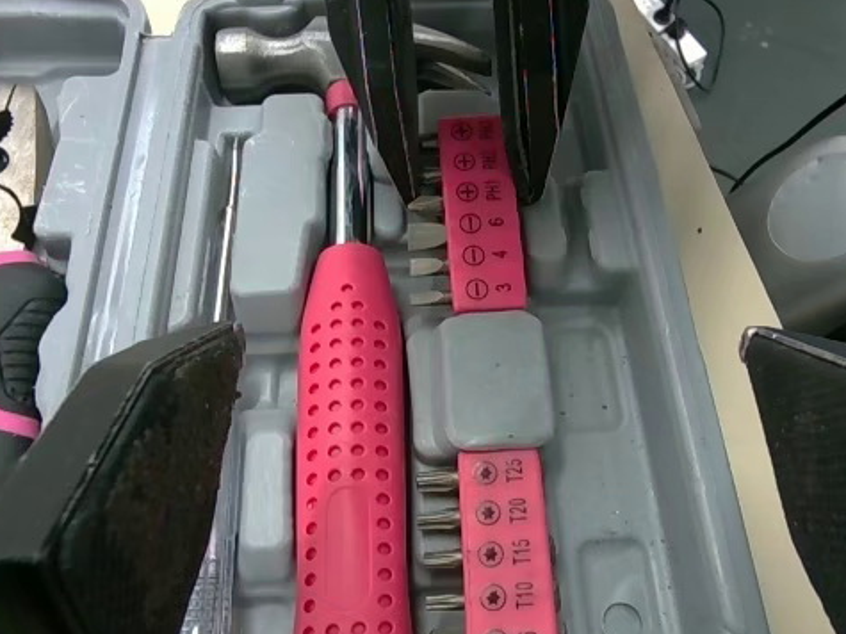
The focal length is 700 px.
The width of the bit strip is 1.7 centimeters.
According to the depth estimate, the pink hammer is 13.2 centimeters from the camera.
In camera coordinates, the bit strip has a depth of 16.0 centimeters.
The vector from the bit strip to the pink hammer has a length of 7.3 centimeters.
